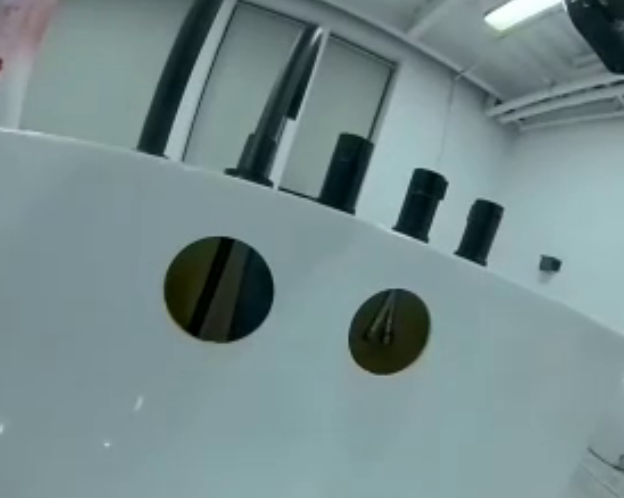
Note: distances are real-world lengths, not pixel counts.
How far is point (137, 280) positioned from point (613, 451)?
2.06 m

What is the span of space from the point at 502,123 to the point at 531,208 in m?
1.18

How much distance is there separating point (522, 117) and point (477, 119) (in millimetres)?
526

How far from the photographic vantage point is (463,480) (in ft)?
1.47

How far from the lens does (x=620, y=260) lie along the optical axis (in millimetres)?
2114

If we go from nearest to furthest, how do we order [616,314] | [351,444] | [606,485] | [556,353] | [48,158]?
1. [48,158]
2. [351,444]
3. [556,353]
4. [606,485]
5. [616,314]

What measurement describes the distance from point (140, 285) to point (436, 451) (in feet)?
1.48

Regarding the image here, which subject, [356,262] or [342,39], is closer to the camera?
[356,262]

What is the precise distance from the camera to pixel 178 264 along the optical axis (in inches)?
13.22

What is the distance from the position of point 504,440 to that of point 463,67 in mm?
3864

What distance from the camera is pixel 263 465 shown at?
0.37 metres

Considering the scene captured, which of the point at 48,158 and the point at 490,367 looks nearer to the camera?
the point at 48,158

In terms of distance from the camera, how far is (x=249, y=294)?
13.95 inches

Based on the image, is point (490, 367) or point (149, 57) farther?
point (149, 57)

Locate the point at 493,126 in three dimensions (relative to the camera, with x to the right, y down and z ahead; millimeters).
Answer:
(2027, -1506, 3728)

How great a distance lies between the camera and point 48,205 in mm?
301

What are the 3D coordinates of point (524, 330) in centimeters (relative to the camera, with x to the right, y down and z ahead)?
(31.1, 10.8, 43.8)

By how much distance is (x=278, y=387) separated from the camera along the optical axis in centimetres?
36.5

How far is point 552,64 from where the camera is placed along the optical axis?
2.85 meters

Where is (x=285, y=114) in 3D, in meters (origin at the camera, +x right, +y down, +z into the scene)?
(-0.031, -0.156, 0.405)

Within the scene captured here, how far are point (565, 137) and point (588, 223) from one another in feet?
3.51

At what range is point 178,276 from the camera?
33.6cm

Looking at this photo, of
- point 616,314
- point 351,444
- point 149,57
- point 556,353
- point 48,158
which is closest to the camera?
point 48,158
